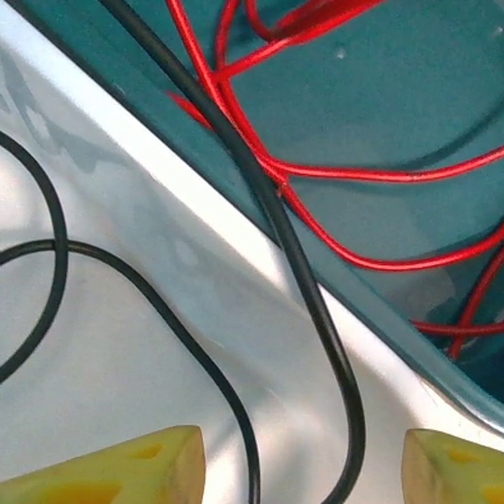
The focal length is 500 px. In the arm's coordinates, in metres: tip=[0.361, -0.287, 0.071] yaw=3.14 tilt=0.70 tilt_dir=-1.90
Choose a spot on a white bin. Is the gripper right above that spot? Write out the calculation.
White bin: pixel (81, 389)
Spot straight below the gripper: (256, 424)
Error right in the picture ≈ -0.048 m
Error up in the picture ≈ 0.010 m
Picture right, in the arm's axes = (cos(yaw), sin(yaw)) = (cos(3.14), sin(3.14)) = (-1.000, 0.002)
Picture up, in the arm's axes = (-sin(yaw), cos(yaw)) = (-0.002, -1.000)
Move = error right × picture right + error up × picture up = -0.048 × (-1.000, 0.002) + 0.010 × (-0.002, -1.000) = (0.048, -0.010) m
Goal = tip + move = (0.361, -0.287) + (0.048, -0.010) = (0.409, -0.297) m
Distance to move = √(0.048² + (-0.010)²) = 0.049 m
Lined up (within 0.02 m)? 0.049 ≥ 0.02, so no
